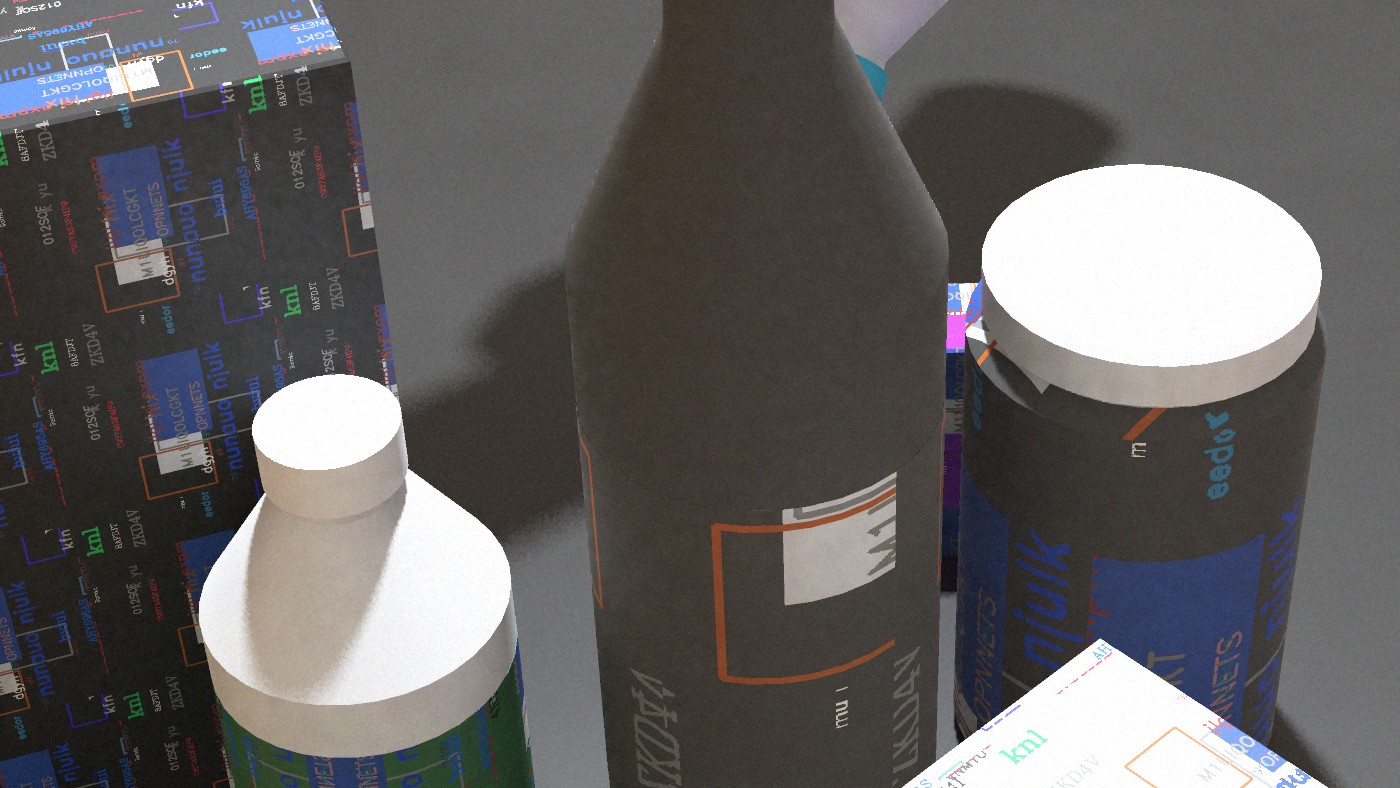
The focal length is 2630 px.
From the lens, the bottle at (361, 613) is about 53.3 cm away.
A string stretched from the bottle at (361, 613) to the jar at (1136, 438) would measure 16.8 cm.
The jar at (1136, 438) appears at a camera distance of 56.2 cm.
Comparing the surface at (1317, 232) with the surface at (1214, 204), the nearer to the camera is the surface at (1214, 204).
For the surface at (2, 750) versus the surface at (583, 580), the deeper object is the surface at (583, 580).
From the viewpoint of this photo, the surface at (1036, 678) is 61.8 cm away.
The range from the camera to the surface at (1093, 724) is 51.0 cm.
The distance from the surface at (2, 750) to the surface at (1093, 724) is 26.3 cm.
